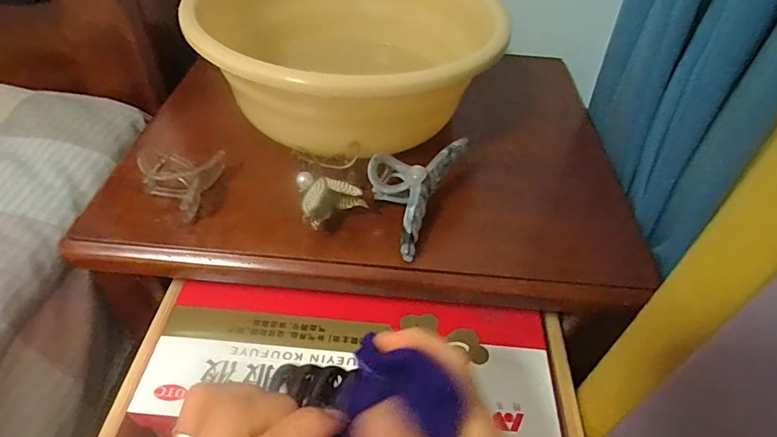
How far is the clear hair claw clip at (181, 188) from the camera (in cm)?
40.1
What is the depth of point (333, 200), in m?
0.365
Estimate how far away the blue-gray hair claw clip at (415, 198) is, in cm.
39.7
